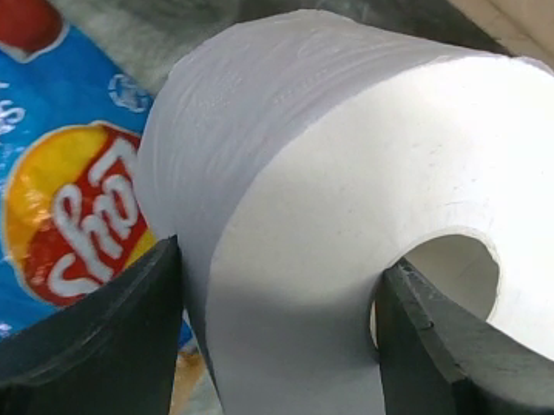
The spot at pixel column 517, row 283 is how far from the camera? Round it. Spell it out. Six inches
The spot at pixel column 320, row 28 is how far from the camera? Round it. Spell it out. Six inches
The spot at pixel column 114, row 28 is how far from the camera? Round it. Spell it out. Fourteen inches
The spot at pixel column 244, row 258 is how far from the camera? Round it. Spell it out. Five inches
